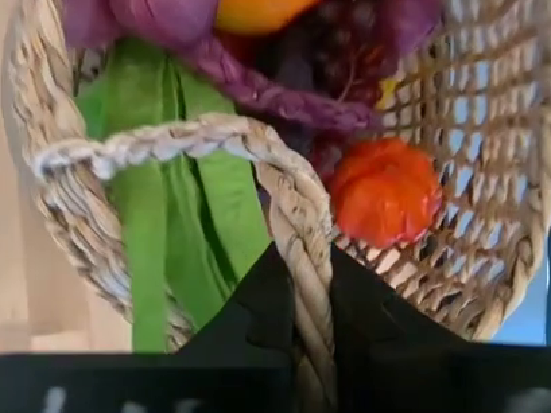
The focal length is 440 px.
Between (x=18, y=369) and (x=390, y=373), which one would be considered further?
(x=390, y=373)

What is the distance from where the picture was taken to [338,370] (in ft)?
0.224

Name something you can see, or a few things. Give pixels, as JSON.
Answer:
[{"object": "rope loop handle", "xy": [306, 248]}]

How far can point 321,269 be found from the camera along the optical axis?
0.304ft

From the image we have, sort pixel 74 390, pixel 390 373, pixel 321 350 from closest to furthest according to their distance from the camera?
pixel 74 390 < pixel 390 373 < pixel 321 350

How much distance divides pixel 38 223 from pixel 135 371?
0.349m

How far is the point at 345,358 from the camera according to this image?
0.065 metres

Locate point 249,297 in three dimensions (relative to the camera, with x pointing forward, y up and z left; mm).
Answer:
(77, -16, 5)

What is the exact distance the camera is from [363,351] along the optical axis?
0.064 meters

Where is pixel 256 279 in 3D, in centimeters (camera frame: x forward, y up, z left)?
(8.6, -1.4, 0.4)

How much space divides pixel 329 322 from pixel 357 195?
234 mm

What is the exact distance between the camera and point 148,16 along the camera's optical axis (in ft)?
0.583

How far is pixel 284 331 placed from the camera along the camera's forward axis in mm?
67

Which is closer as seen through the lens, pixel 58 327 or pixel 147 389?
pixel 147 389

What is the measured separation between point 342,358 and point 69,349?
1.161 ft

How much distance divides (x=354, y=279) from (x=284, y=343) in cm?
2.5

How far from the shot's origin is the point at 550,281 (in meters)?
1.616

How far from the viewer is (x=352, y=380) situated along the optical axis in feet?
0.206
